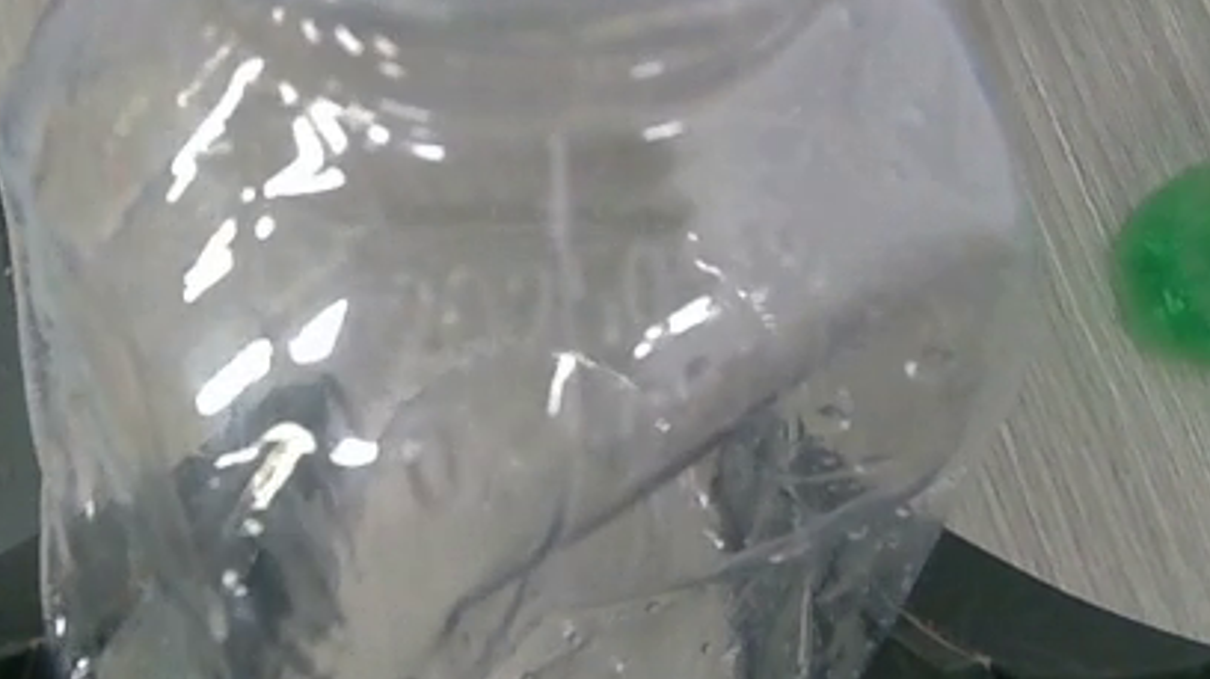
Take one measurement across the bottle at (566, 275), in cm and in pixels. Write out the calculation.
Real size ≈ 31.9 cm
Endpoints: (19, 275), (1021, 275)
Size in pixels = 1021 - 19 = 1002 px
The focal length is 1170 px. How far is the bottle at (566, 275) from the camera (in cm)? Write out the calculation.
Depth = focal length * real size / size in pixels = 1170 * 31.9 / 1002 = 37.2 cm
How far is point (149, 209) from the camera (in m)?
0.36
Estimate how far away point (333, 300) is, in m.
0.34
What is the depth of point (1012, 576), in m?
0.09
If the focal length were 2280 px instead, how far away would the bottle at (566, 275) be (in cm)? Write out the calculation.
Depth = focal length * real size / size in pixels = 2280 * 31.9 / 1002 = 72.6 cm
